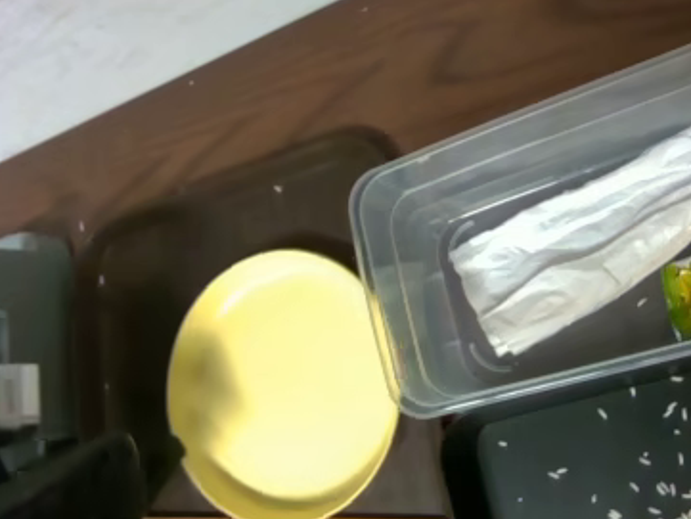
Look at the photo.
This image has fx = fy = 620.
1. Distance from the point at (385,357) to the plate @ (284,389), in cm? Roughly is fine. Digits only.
16
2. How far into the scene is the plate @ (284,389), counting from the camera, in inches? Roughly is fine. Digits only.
18
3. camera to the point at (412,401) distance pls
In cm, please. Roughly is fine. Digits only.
30
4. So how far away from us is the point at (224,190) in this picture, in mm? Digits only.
510
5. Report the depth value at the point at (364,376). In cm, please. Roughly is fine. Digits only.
42
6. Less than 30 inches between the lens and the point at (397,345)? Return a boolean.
true
